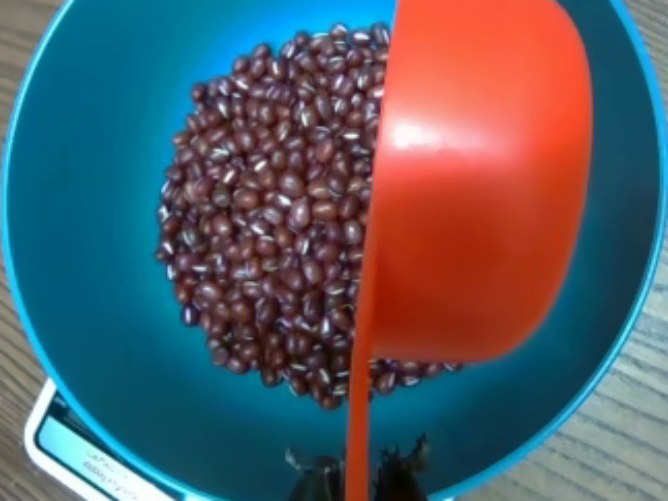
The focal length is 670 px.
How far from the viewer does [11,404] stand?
284 millimetres

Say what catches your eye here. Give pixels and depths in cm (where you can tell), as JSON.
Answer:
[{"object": "blue bowl", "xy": [110, 125], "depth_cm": 20.7}, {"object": "red scoop", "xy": [472, 189]}]

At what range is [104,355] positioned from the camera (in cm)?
18.7

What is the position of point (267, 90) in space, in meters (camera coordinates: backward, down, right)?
(-0.220, -0.052, -0.021)

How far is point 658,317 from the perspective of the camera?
238 millimetres

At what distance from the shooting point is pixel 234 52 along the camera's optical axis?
22.5 centimetres

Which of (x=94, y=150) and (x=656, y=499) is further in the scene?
(x=656, y=499)

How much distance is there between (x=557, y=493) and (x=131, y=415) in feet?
0.503

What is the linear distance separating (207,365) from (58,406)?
0.084m

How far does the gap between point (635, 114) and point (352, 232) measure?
0.282 ft

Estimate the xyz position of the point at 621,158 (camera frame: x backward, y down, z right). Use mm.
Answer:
(-164, -23, 72)

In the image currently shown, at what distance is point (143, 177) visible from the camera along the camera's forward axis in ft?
0.726

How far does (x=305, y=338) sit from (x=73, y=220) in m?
0.076

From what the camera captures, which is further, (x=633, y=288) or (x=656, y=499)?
(x=656, y=499)

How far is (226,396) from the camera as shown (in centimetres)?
20.7

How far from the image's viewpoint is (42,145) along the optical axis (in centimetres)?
18.7

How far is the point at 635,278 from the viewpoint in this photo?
14.8cm

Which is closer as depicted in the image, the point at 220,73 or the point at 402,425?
the point at 402,425
